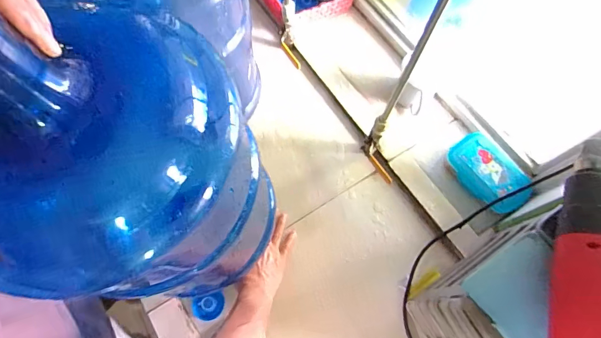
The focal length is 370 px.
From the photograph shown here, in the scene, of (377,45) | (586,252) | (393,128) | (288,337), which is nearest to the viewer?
(586,252)

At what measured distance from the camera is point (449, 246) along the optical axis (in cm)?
69.4

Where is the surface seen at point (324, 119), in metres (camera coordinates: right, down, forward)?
(0.051, -0.108, 0.799)

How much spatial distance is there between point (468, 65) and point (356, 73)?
241 millimetres

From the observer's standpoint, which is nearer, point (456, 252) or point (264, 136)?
point (456, 252)

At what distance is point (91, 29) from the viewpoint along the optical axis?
0.279 meters

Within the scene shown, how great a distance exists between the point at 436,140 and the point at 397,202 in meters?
0.172

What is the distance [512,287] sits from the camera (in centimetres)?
40.4

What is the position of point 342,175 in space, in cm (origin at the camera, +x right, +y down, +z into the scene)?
(8.6, 1.4, 74.5)

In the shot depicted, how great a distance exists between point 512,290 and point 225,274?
0.361 meters

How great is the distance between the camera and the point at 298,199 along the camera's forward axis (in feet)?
2.393

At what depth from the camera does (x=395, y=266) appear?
67.2 centimetres

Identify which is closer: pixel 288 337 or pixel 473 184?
pixel 288 337

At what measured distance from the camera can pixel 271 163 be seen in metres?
0.761

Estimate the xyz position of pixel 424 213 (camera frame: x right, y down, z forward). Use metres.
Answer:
(0.238, 0.085, 0.708)

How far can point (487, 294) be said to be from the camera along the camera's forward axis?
0.405 m

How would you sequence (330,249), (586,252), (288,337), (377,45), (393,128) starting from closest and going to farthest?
1. (586,252)
2. (288,337)
3. (330,249)
4. (393,128)
5. (377,45)

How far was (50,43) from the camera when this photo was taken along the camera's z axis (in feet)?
0.762

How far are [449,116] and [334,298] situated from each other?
46.3 cm

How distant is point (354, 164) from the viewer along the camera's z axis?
756mm

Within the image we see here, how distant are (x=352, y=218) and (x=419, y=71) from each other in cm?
34.6

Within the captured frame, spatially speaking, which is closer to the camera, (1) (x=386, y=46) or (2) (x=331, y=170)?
(2) (x=331, y=170)

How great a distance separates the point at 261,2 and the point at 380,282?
671 mm
